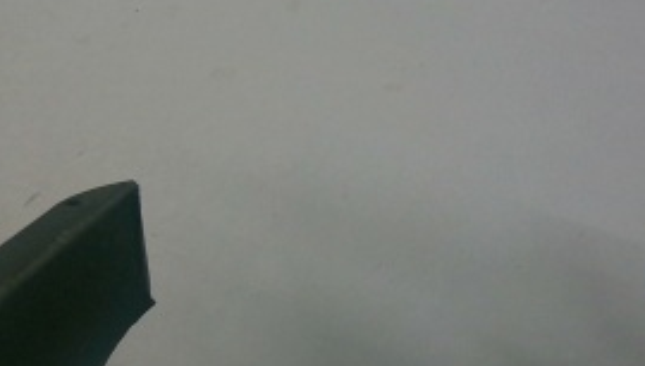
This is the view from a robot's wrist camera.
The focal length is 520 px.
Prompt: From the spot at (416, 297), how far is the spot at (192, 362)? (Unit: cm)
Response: 5.5 cm

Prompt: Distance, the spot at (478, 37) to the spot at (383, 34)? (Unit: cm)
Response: 3.4 cm

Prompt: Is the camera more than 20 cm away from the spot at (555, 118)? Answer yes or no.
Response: no

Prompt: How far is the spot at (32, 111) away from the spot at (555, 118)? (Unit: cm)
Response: 17.1 cm

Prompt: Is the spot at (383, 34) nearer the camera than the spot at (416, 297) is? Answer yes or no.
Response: no

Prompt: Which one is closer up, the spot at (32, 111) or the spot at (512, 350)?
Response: the spot at (512, 350)

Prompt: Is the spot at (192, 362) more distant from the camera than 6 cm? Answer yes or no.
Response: yes

